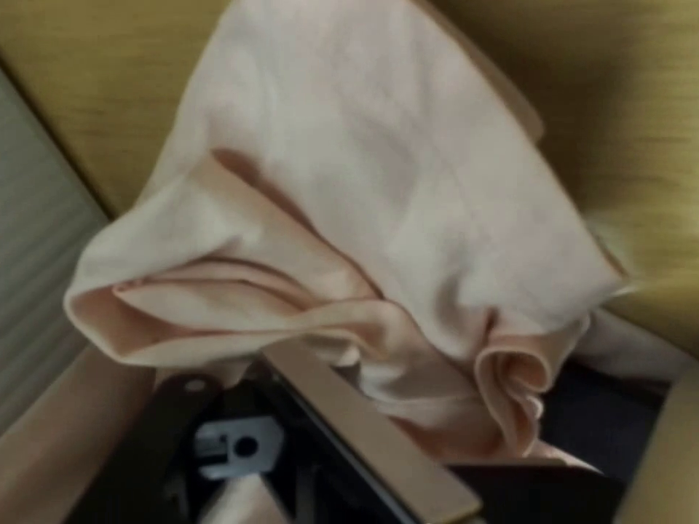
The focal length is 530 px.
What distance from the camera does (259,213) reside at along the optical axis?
0.129m

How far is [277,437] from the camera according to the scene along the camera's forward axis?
0.331 feet

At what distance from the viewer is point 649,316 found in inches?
5.18

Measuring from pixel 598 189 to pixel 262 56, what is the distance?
0.253 feet

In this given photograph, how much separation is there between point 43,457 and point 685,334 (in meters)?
0.160

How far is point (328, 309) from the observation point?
0.446 feet

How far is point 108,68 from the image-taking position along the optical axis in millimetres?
139

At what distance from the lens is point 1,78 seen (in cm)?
15.5

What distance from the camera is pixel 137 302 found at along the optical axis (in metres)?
0.138

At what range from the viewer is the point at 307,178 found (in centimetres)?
12.5

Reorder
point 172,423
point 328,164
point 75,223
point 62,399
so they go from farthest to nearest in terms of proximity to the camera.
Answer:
point 75,223
point 62,399
point 328,164
point 172,423

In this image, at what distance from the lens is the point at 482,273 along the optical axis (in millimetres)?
121

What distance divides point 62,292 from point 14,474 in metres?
0.057

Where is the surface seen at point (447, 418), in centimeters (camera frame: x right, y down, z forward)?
(2.5, 4.1, 14.1)

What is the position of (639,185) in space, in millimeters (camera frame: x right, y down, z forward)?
(59, -16, 113)

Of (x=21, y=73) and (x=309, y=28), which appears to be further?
(x=21, y=73)

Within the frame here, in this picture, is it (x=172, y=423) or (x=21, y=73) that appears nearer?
(x=172, y=423)

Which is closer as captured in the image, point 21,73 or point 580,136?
point 580,136

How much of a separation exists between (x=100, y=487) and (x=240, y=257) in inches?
2.66

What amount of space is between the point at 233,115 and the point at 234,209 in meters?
0.022

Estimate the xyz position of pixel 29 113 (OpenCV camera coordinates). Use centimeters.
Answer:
(-9.9, -4.6, 16.1)

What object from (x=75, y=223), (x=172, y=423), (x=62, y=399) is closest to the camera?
(x=172, y=423)

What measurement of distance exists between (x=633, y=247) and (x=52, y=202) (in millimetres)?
163
